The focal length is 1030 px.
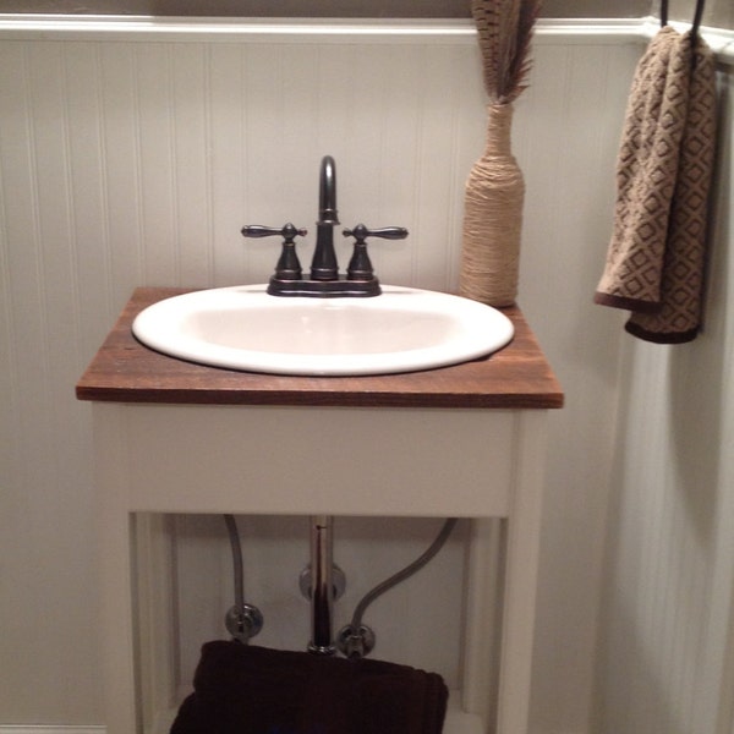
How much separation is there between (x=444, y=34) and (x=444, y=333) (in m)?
0.43

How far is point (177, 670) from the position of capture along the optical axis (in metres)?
1.73

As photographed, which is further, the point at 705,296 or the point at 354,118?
the point at 354,118

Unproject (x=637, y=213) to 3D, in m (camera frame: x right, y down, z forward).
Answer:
(0.31, -0.18, 1.17)

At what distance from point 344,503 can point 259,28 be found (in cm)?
72

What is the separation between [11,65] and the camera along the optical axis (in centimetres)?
148

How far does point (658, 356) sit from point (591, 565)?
448 mm

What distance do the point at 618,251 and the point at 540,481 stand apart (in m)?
0.30

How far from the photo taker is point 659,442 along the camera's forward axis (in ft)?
4.58

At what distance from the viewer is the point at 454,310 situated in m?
1.40

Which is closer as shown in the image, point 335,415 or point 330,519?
point 335,415

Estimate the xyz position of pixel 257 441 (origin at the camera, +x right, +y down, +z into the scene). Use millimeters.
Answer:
(-123, 83, 1152)

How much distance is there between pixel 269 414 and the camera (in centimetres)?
114

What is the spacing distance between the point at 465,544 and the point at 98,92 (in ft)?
2.96

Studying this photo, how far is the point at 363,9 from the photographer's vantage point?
4.87ft

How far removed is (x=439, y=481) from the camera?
3.81 ft

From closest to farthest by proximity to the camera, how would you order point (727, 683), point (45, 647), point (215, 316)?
1. point (727, 683)
2. point (215, 316)
3. point (45, 647)

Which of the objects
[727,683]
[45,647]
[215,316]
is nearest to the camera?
[727,683]

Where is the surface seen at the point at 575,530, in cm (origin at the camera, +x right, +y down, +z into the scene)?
(34, 27, 168)

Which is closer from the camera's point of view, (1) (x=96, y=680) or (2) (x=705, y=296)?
(2) (x=705, y=296)

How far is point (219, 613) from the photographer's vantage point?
1.72 metres

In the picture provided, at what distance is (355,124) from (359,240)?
0.18 meters

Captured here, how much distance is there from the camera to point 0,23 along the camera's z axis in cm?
147
